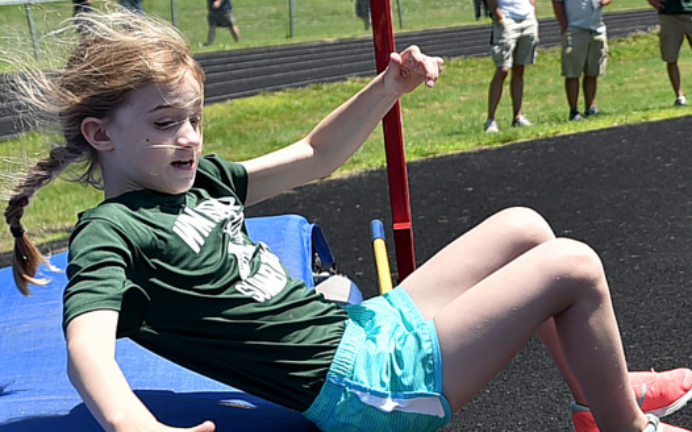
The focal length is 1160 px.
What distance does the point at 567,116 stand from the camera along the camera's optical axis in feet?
38.5

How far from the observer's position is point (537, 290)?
2.71m

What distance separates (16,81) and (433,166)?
6812mm

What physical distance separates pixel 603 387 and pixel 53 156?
1.44 meters

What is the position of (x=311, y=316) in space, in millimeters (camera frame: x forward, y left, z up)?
(2777, 84, -243)

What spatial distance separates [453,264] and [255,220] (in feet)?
5.91

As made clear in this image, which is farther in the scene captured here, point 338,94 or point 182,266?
point 338,94

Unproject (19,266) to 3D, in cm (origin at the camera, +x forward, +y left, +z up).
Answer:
(288, 82, -13)

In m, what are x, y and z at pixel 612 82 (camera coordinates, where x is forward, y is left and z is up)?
(14.75, -3.35, 1.67)

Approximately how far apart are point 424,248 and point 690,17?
5.69 metres

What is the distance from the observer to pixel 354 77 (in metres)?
17.6

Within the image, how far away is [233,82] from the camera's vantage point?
1788cm

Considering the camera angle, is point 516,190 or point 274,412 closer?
point 274,412

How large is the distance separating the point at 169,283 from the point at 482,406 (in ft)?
7.82

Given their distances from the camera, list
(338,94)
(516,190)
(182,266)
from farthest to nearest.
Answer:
1. (338,94)
2. (516,190)
3. (182,266)

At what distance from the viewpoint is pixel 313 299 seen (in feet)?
9.42

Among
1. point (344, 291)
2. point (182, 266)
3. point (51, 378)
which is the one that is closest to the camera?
point (182, 266)

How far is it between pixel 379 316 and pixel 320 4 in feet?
72.4

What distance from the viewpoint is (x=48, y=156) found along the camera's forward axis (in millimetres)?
2881

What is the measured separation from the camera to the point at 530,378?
4.93 meters

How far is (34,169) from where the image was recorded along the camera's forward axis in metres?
2.85

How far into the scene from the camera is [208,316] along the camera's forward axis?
2.64 m
